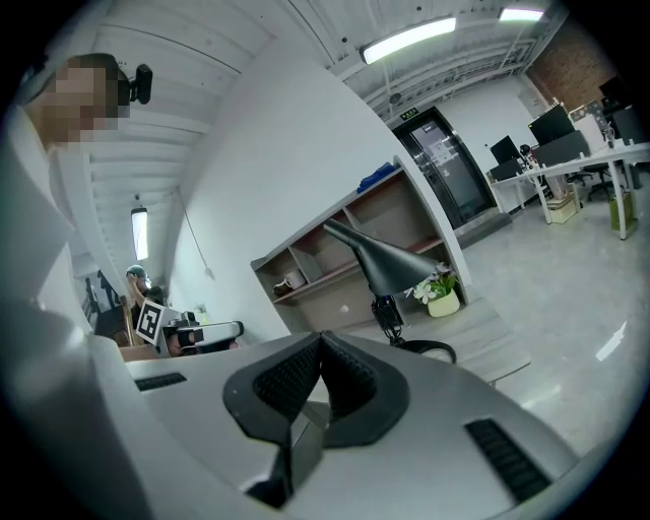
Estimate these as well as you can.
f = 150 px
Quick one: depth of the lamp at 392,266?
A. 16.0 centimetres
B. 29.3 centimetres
B

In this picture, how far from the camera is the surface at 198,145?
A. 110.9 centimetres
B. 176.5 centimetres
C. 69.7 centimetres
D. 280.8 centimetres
A

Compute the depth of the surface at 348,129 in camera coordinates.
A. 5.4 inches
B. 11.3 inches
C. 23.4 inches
C

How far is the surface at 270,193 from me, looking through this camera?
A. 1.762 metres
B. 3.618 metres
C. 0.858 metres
C

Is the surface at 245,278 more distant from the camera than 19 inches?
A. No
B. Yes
B

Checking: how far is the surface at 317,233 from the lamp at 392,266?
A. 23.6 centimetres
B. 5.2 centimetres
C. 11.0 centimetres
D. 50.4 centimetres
D

